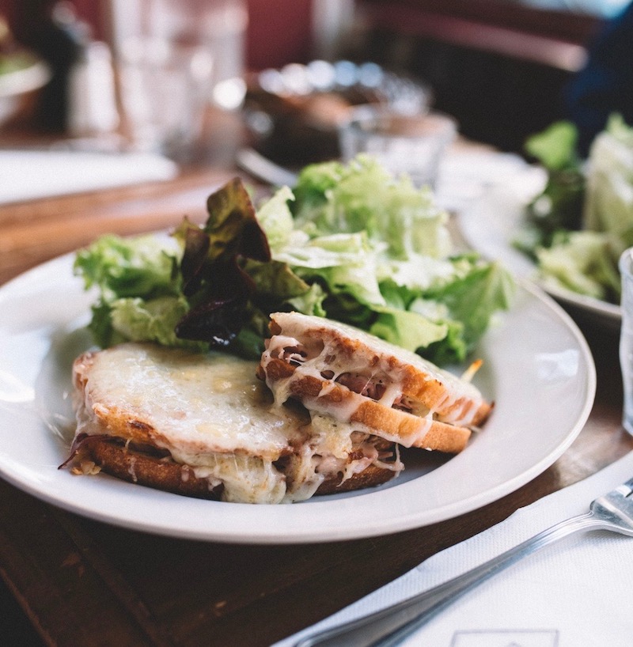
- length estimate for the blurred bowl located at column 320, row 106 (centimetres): 16
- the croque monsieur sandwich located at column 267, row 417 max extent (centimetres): 18
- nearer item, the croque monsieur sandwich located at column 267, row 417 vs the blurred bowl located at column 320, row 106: croque monsieur sandwich
